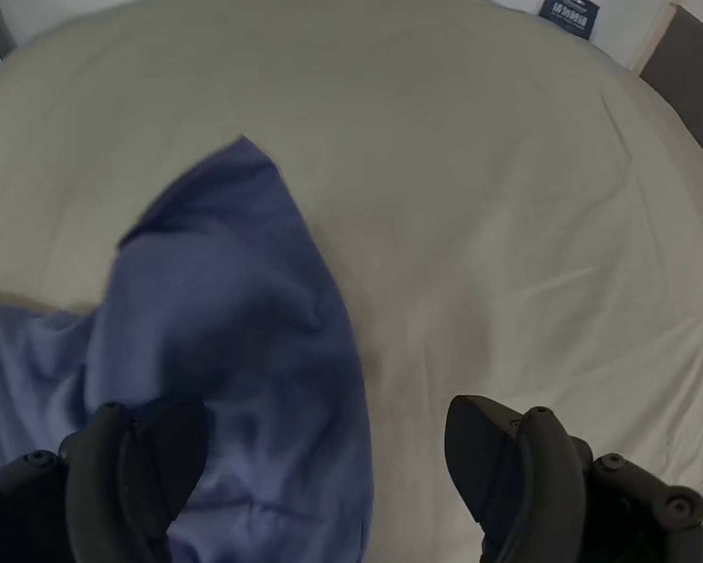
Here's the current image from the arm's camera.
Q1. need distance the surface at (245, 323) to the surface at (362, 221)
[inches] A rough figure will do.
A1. ~3 in

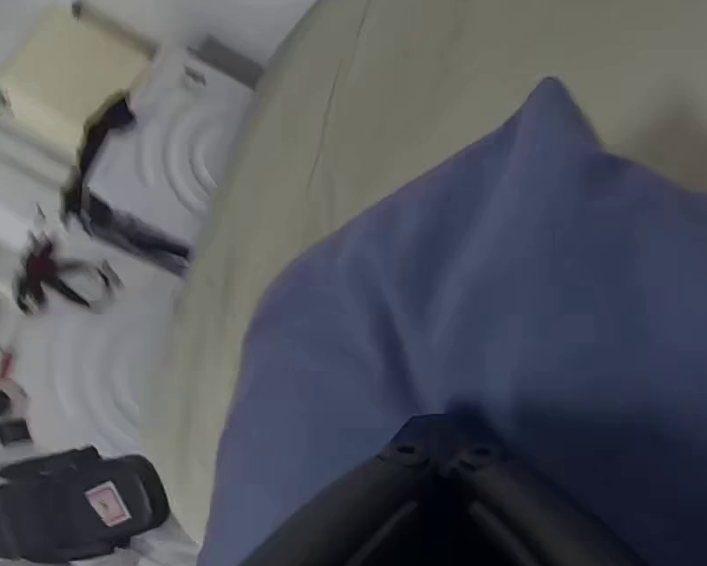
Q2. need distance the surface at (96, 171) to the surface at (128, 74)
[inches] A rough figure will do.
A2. ~20 in

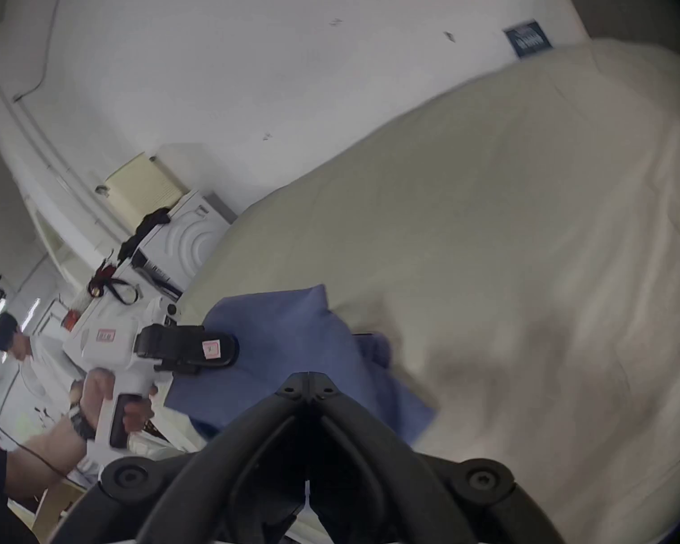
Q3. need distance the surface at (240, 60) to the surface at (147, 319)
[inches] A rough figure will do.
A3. ~48 in

